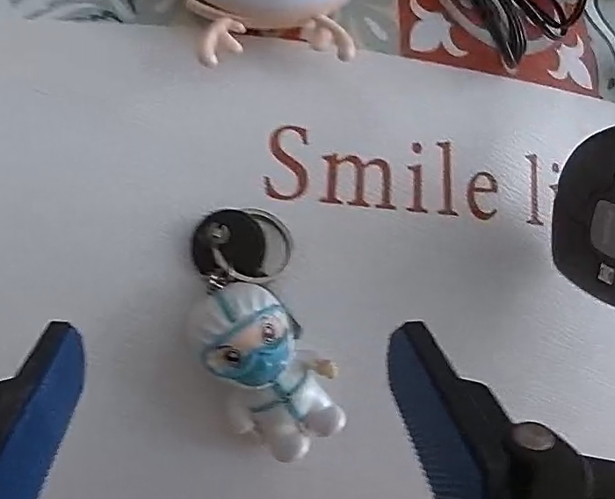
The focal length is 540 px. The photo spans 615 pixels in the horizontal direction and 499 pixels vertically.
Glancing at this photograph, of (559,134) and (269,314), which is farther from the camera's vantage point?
(559,134)

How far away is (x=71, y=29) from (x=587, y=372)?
0.225 m

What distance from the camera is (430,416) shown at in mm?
97

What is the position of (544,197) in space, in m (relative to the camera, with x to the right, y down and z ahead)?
(0.089, -0.017, 0.187)

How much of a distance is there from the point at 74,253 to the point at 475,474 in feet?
0.423

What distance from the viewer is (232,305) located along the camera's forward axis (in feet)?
0.451

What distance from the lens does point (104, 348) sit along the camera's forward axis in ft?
0.501

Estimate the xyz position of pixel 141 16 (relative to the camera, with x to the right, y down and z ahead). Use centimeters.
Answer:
(-5.6, -8.0, 16.7)

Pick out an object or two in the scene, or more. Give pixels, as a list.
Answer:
- keyring doll (264, 369)

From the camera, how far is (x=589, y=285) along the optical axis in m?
0.152

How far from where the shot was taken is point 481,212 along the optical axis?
0.594 ft

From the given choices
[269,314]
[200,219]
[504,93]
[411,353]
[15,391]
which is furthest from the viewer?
[504,93]

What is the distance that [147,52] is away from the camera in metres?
0.166

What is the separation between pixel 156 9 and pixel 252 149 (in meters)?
0.061

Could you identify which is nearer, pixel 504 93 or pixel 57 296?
pixel 57 296

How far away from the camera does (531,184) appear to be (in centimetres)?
18.7

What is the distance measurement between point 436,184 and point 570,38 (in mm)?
101

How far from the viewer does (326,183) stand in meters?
0.172
